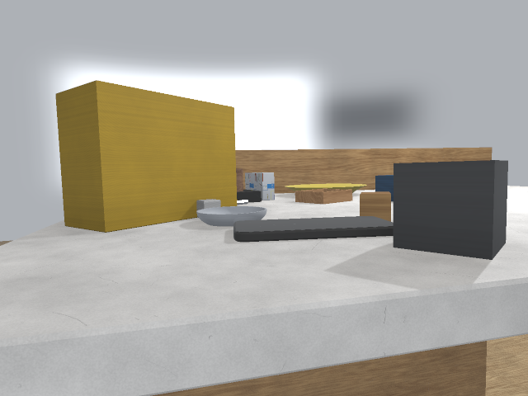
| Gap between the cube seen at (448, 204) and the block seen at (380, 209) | 6.0 cm |
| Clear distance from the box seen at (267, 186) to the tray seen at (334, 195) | 6.3 cm |
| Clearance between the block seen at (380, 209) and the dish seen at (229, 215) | 9.9 cm |
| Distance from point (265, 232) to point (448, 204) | 13.3 cm |
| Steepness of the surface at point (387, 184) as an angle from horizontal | 90 deg |
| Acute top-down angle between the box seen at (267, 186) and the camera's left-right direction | 66 deg |
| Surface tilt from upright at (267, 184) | 0 deg |
